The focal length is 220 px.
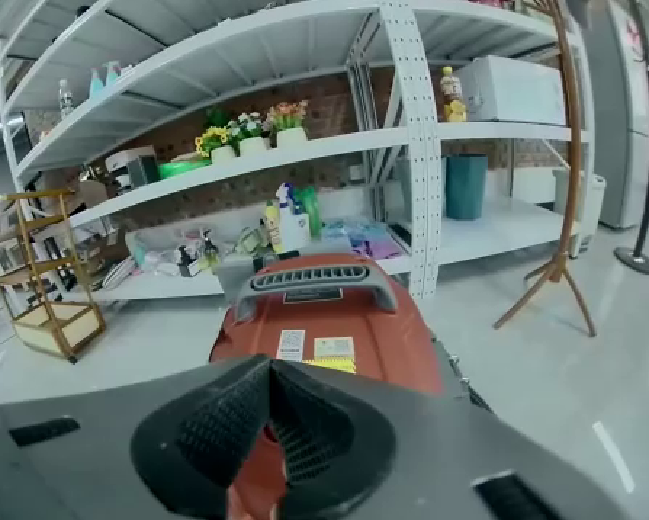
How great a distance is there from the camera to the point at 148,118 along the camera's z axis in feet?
2.807

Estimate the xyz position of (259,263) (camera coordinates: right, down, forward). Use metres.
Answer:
(-0.119, 0.007, 0.391)

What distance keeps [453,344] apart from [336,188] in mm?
1010

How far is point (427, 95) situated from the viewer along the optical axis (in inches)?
22.05

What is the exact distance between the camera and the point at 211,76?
70.5cm

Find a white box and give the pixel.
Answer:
(511, 90)

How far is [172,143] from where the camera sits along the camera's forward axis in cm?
107.5

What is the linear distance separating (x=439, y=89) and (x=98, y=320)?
2311mm

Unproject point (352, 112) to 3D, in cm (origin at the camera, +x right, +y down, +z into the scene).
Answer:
(18.6, -82.6, 112.8)

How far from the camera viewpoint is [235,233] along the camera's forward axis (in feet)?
4.351

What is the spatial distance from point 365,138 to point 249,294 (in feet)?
1.975

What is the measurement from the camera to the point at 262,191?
128.2 centimetres

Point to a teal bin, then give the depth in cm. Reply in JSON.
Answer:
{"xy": [468, 186], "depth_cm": 91.7}

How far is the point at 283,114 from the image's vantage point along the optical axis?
73.1 centimetres

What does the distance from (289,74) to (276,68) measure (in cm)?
14.6

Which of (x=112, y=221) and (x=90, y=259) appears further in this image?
(x=112, y=221)

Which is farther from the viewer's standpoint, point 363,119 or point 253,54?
point 363,119

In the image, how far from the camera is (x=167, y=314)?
2.990 ft

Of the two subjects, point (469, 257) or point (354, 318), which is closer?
point (354, 318)
